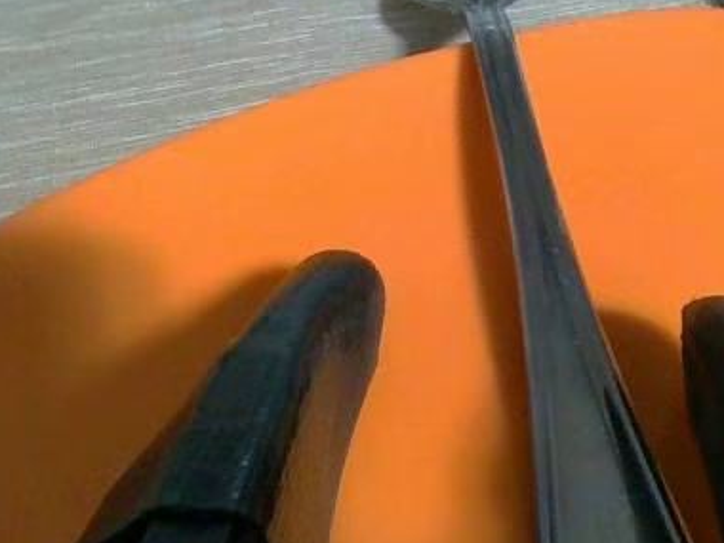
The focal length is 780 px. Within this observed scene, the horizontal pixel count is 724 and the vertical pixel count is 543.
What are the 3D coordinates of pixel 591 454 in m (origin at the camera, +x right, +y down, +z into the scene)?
(0.028, 0.023, 0.094)

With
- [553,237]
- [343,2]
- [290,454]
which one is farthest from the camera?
[343,2]

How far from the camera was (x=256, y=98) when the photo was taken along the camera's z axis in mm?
161

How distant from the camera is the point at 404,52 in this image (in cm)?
16.7

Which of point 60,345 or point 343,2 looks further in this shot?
point 343,2

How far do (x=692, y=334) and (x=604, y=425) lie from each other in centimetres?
1.6

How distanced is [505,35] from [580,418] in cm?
7.7

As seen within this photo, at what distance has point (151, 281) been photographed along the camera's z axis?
11.9 cm

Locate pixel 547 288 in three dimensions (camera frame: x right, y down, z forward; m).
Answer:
(0.027, 0.003, 0.110)

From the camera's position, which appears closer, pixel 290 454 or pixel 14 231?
pixel 290 454

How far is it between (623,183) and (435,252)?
3.3 centimetres

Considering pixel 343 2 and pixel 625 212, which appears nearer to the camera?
pixel 625 212

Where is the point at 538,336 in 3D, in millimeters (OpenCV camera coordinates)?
(25, 9, 106)

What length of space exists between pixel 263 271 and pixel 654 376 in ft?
0.191

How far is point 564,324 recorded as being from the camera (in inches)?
4.20

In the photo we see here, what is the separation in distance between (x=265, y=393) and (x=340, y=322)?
21 millimetres

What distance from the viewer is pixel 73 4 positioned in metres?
0.187

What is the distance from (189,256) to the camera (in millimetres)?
122

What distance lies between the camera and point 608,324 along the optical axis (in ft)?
0.352

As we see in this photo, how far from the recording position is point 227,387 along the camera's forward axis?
7.3cm

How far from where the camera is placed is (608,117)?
13.0cm

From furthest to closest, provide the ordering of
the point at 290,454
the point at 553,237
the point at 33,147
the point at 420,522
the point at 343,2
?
the point at 343,2 → the point at 33,147 → the point at 553,237 → the point at 420,522 → the point at 290,454
